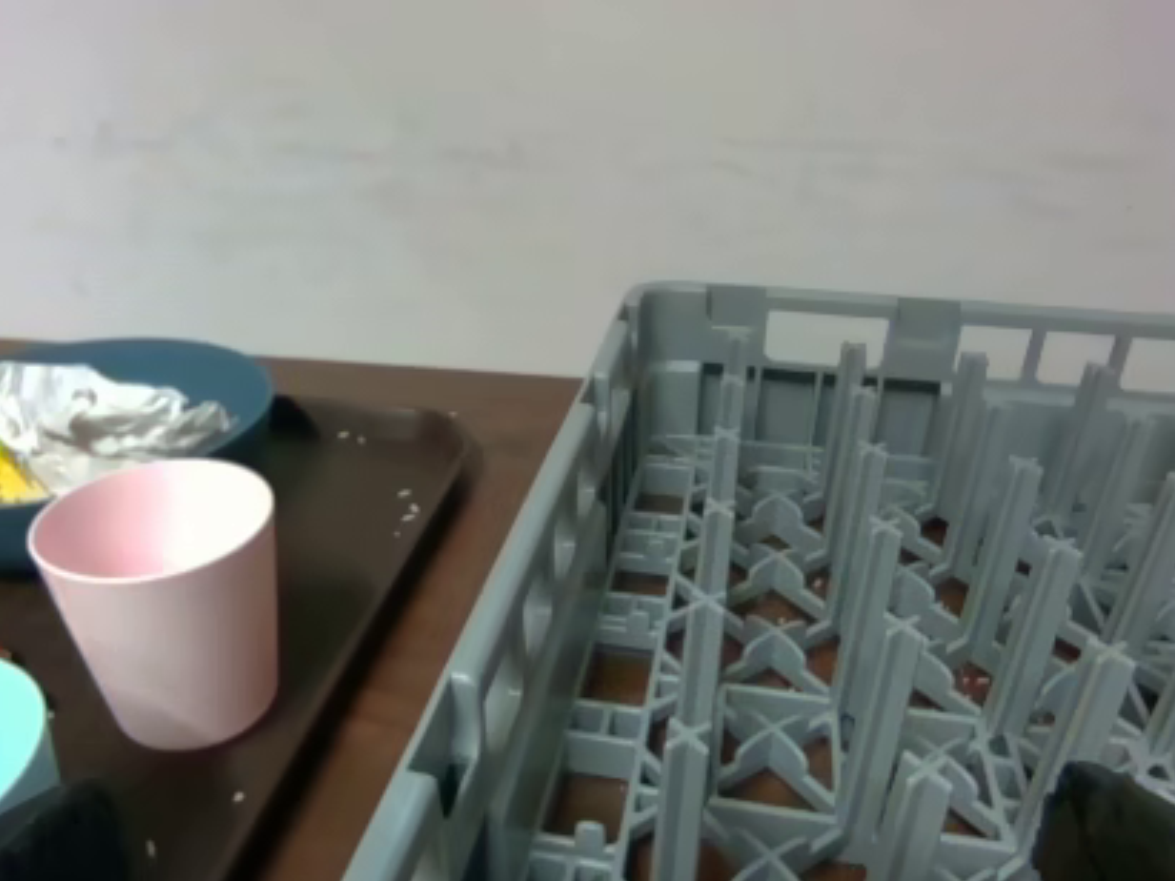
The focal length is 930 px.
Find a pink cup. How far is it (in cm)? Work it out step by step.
Position in the image: (152, 544)
Endpoints: (149, 465), (159, 748)
Size in the image = √((159 - 149)² + (748 - 465)²) = 283 px
True size ≈ 9.9 cm
Depth = focal length · true size / size in the image = 930 · 9.9 / 283 = 32.5 cm
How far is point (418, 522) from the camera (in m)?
0.462
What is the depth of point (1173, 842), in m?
0.076
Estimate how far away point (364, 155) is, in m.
0.576
